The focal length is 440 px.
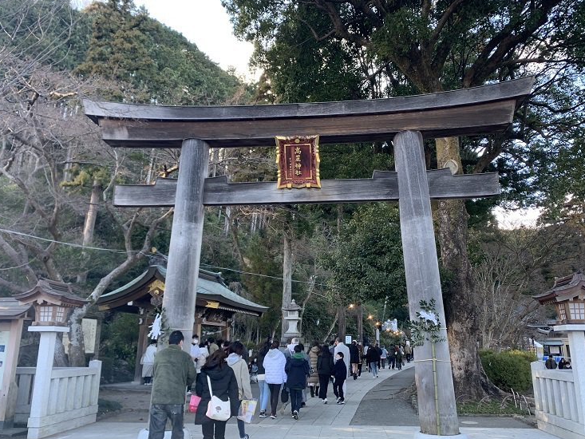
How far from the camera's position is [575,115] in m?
13.8

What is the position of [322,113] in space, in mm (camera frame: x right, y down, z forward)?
(580, -2017, 8404)

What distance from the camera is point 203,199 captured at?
8.38 m

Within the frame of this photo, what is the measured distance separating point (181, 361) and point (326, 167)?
429 inches

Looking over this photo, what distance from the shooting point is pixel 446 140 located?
12.6m

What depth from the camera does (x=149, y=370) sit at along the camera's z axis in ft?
49.4

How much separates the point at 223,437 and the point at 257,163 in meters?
14.1

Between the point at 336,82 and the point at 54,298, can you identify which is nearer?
the point at 54,298

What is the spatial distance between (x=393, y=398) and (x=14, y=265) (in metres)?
14.7

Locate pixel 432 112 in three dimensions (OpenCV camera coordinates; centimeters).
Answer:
(263, -201, 823)

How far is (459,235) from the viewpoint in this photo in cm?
1225

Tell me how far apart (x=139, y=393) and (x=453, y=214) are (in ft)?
38.9

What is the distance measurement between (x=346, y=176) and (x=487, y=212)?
6331mm

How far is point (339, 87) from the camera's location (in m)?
15.4

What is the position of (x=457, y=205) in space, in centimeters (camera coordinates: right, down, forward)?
(472, -40, 1248)

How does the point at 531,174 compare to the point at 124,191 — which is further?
the point at 531,174

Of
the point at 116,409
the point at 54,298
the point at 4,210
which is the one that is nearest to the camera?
the point at 54,298

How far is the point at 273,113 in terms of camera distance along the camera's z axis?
8.52 meters

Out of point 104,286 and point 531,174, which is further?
point 531,174

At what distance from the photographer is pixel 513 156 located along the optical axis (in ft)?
51.8

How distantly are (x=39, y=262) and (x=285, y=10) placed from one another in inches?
524

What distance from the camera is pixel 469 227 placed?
62.0 ft

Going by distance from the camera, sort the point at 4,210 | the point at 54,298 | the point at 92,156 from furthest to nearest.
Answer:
1. the point at 4,210
2. the point at 92,156
3. the point at 54,298
